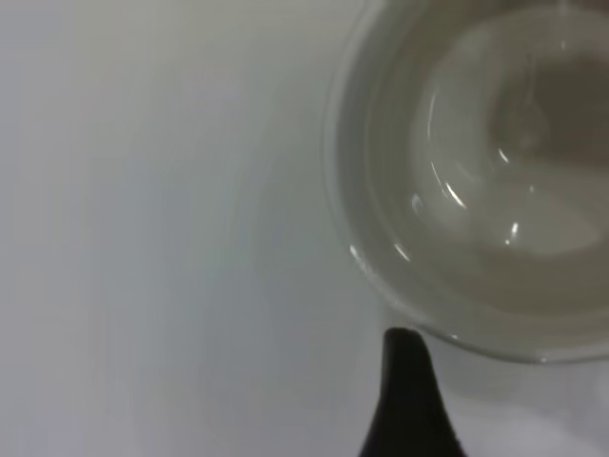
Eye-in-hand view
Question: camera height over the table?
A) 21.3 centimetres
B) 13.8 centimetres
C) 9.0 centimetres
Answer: A) 21.3 centimetres

